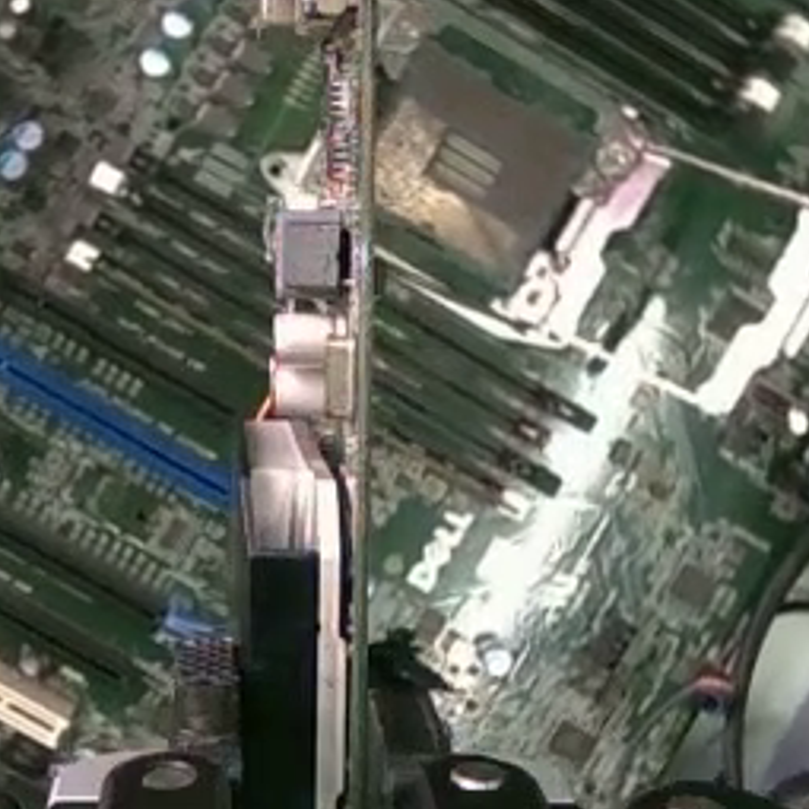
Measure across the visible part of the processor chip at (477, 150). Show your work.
Physical size: about 4.6 cm
Endpoints: (428, 234), (509, 98)
Size in the image = sqrt((509 - 428)^2 + (234 - 98)^2) = 158 px
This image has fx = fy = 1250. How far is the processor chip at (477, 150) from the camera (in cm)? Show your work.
Distance from the camera = focal length * physical size / size in the image = 1250 * 4.6 / 158 = 36.4 cm
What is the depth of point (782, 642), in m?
0.380
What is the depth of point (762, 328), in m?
0.317
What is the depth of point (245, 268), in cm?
35.8
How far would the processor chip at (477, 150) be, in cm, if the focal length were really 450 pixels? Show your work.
Distance from the camera = focal length * physical size / size in the image = 450 * 4.6 / 158 = 13.1 cm
